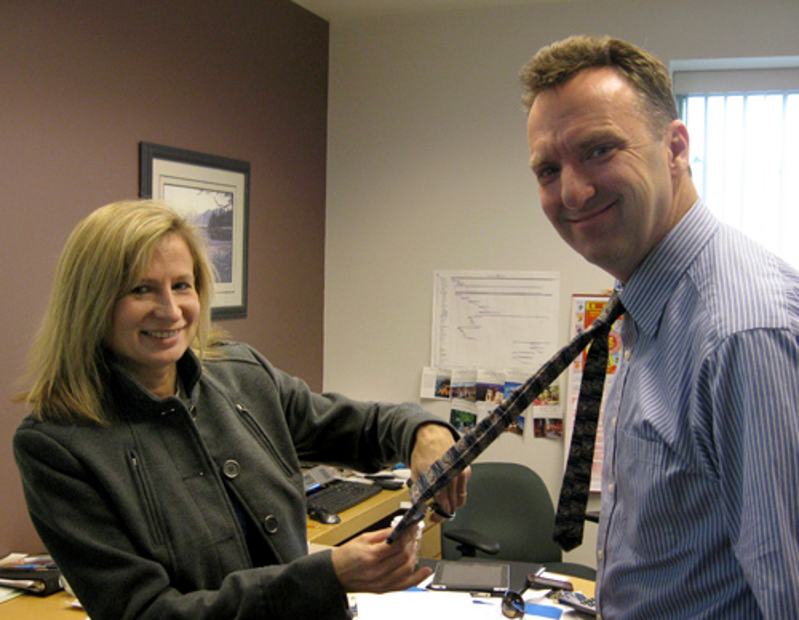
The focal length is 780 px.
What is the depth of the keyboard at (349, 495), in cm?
332.4
